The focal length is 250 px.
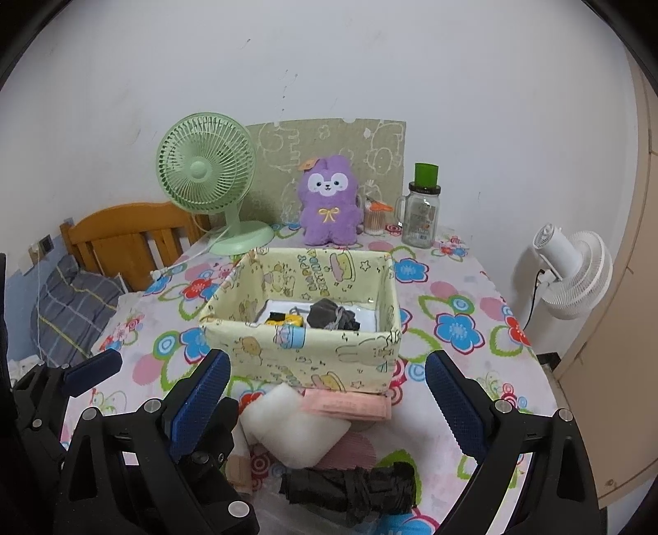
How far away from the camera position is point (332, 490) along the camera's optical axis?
0.143m

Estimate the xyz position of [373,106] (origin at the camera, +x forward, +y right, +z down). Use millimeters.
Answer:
(497, 111, -422)

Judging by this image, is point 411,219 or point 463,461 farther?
point 411,219

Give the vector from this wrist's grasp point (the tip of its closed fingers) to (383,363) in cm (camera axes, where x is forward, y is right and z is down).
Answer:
(9.5, 5.1, 3.9)

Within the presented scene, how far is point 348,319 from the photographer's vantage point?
0.305 m

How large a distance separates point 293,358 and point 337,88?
59.3 cm

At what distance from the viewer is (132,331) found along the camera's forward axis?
33.9 centimetres

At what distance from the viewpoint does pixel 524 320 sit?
643 mm

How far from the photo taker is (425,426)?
0.220 m

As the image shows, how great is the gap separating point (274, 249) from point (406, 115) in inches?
18.70

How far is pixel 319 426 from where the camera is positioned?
8.35 inches

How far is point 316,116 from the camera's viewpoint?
1.720 ft

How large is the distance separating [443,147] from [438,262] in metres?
0.311

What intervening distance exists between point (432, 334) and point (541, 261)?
705 millimetres

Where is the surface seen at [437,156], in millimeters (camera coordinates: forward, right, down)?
(546, 282, -321)

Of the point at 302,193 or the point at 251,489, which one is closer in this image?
the point at 251,489

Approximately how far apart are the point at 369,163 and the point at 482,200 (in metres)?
0.335

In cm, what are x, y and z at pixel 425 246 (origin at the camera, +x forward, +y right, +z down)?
(53.8, 22.1, -8.0)

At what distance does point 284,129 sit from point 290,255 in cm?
40.8

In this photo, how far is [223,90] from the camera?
0.482 metres

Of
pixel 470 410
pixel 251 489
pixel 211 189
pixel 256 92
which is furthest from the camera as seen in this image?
pixel 256 92

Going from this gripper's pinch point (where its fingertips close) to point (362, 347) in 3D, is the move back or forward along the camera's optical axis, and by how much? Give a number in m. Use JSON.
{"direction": "forward", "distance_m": 0.082}

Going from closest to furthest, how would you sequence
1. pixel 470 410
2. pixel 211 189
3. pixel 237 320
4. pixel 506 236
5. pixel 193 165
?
1. pixel 470 410
2. pixel 237 320
3. pixel 193 165
4. pixel 211 189
5. pixel 506 236

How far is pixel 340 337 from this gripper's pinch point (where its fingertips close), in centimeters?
8.1

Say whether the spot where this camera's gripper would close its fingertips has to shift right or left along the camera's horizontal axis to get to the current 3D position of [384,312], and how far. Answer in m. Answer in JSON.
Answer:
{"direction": "right", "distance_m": 0.060}

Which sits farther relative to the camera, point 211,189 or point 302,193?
point 302,193

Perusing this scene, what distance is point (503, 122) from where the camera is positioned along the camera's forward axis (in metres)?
0.451
